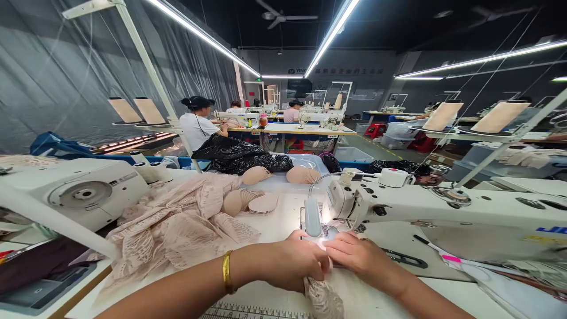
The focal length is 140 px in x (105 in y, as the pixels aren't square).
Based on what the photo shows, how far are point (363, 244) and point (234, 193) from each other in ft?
1.20

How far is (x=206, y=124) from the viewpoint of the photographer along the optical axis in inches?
49.73

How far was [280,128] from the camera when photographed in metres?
1.67

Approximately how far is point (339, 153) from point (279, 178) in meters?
1.80

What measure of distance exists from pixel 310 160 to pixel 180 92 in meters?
3.65

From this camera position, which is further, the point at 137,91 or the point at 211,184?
the point at 137,91

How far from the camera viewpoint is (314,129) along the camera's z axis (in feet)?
5.53

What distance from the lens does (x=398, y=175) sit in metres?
0.26

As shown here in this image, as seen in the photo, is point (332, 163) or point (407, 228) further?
point (332, 163)

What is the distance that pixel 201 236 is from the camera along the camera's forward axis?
32.6cm

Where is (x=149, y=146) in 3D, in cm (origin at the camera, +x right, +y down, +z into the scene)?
(-252.4, -32.6, 258.7)

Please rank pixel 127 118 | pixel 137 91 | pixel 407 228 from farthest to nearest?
pixel 137 91 > pixel 127 118 > pixel 407 228

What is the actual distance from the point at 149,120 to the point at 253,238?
60.5 centimetres

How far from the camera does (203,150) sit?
1.739 ft

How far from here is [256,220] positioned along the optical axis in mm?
391

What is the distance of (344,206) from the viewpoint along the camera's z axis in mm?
244

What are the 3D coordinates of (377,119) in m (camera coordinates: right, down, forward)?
(2.586, -1.460, 3.768)

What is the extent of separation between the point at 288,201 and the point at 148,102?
0.63 m

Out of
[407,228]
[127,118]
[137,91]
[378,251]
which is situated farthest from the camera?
[137,91]

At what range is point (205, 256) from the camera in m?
0.30

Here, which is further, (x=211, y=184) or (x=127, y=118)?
(x=127, y=118)

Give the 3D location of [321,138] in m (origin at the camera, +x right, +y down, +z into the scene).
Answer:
(0.507, -0.370, 1.814)

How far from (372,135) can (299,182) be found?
13.697ft
